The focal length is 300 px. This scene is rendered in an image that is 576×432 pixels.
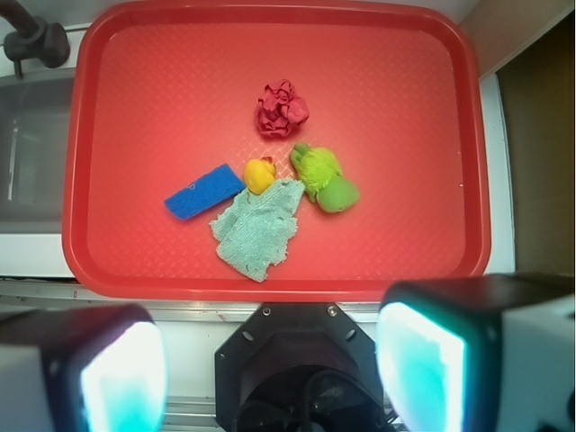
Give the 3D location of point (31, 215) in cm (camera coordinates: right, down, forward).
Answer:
(-24.7, -0.5, 28.5)

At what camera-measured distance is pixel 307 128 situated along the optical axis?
29.3 centimetres

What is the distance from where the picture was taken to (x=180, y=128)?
29.0 cm

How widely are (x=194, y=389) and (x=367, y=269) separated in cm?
20.2

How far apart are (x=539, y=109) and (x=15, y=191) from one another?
53.8 centimetres

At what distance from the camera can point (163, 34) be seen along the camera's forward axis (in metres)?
0.30

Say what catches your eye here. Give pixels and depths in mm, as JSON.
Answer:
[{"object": "red tray", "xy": [404, 181], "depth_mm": 293}, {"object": "dark red fabric rose", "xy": [281, 108], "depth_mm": 261}, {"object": "green plush toy", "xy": [325, 179], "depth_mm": 254}, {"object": "blue cloth", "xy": [257, 228], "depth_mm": 258}, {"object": "bright blue sponge", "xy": [205, 192], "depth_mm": 266}, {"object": "small yellow toy", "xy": [259, 175], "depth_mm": 259}]

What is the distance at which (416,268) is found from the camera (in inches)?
11.31

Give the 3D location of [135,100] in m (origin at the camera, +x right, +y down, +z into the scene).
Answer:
(-0.139, -0.121, 0.291)

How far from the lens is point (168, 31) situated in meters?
0.30

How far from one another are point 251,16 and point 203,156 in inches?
6.06

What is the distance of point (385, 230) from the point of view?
28.9cm

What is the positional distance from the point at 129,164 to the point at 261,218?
0.477 ft

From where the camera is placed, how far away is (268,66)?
0.974 ft

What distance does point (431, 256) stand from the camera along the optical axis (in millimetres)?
289
